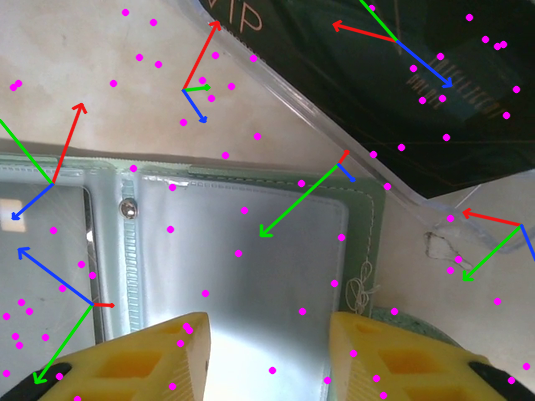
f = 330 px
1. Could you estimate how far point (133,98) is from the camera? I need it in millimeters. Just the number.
101
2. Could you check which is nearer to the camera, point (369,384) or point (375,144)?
point (369,384)
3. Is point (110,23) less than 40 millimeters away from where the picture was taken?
No
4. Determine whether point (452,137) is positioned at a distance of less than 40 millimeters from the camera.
No
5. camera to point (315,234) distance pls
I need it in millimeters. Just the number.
96
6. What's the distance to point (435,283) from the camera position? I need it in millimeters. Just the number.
99
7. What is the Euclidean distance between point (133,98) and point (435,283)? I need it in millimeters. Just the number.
108
